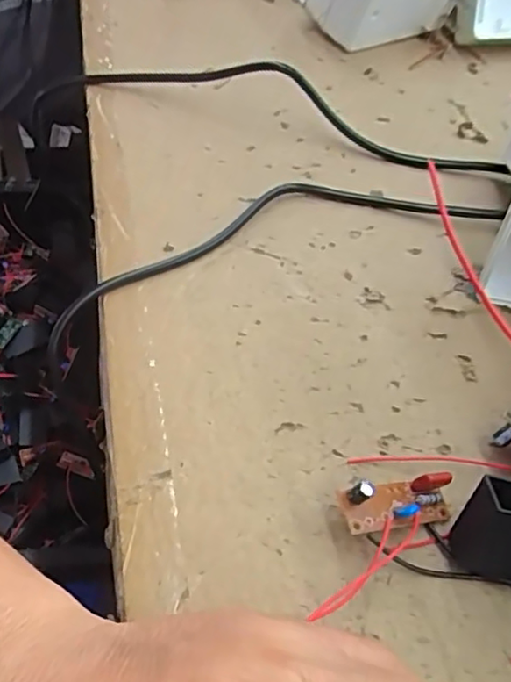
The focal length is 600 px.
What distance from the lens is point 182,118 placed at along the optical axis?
0.391 meters

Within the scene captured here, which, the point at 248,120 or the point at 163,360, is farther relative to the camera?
the point at 248,120

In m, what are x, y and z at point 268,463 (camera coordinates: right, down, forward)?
(0.004, 0.048, 0.231)

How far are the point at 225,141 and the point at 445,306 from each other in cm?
16.2

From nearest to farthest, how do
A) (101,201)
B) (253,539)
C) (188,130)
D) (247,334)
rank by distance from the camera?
(253,539) → (247,334) → (101,201) → (188,130)

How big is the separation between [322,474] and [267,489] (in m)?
0.023

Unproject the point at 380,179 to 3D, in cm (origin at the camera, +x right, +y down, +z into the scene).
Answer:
(6.5, -8.5, 37.1)

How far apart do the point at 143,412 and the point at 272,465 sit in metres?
0.055

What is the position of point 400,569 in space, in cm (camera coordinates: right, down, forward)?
(5.0, 8.1, 21.3)

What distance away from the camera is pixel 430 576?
0.700 feet

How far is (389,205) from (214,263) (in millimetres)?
107

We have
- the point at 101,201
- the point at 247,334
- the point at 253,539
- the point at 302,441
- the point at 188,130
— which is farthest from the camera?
the point at 188,130

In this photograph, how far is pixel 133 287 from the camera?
0.282 m

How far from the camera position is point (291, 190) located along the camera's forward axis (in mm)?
352

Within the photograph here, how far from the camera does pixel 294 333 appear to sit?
28.3 centimetres

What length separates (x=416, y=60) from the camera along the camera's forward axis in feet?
1.596

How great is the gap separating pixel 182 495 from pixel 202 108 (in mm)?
271

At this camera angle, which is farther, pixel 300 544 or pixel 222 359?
pixel 222 359

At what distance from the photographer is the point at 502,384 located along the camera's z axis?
280mm

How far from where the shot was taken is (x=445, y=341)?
29.4 cm

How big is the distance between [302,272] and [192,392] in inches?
3.71

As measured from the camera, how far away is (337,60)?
46.5 cm
